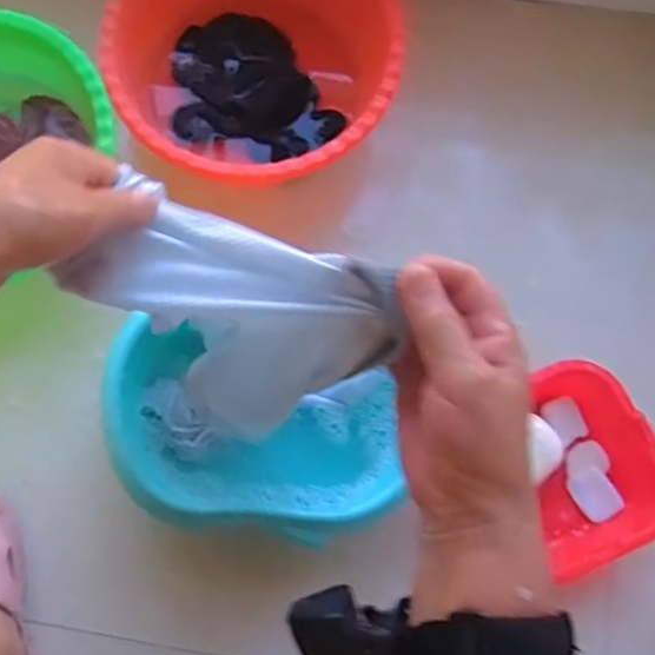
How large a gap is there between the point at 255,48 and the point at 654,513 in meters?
0.644

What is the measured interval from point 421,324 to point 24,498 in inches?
20.56

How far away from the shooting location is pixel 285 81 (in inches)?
30.58

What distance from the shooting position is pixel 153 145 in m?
0.667

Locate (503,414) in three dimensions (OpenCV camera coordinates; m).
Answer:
(0.074, 0.038, 0.301)

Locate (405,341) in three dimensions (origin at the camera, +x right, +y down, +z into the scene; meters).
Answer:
(0.034, 0.007, 0.317)

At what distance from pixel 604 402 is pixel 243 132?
18.62 inches

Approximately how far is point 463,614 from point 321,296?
16.2 centimetres

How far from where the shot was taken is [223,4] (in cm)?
82.9

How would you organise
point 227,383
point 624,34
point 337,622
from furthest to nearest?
point 624,34 → point 227,383 → point 337,622

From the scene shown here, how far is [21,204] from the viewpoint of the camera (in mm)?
290

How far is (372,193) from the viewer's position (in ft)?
4.579

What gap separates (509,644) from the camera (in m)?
0.288

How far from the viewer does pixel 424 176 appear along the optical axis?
1371 mm

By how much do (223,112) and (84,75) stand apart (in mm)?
156

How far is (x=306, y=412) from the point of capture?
0.661m

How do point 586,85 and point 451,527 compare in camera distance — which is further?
point 586,85

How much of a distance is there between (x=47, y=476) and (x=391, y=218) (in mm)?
948

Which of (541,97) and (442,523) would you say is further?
(541,97)

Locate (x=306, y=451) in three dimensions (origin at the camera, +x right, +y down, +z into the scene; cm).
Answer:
(-2.2, 12.2, 64.9)

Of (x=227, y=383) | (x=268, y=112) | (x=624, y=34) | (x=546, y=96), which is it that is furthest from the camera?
(x=546, y=96)

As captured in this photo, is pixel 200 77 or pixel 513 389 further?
pixel 200 77

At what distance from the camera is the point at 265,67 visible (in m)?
0.784
